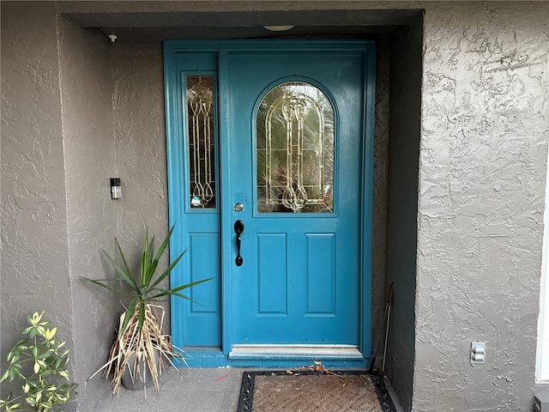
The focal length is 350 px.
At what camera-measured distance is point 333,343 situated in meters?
2.53

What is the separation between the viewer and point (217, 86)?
7.94ft

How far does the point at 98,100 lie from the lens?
85.9 inches

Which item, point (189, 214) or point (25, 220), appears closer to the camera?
point (25, 220)

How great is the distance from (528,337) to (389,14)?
6.20ft

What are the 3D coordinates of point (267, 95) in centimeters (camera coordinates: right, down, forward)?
(-5, -76, 242)

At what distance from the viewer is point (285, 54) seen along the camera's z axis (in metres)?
2.38

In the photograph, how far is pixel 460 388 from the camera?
193 cm

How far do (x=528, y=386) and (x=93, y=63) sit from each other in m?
3.13

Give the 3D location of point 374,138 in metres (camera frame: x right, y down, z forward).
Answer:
(0.68, -0.46, 2.37)

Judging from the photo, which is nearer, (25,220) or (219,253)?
(25,220)

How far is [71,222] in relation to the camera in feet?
6.19

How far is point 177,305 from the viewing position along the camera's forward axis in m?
2.51

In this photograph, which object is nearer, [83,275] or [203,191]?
[83,275]

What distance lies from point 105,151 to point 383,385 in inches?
92.6

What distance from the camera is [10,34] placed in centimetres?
179

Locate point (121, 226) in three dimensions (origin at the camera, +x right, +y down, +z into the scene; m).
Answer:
(-1.07, 0.14, 2.43)

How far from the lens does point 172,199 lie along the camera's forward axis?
243 centimetres

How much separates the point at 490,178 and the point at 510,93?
445mm

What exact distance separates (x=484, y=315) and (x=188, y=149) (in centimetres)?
208

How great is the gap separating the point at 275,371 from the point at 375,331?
760mm
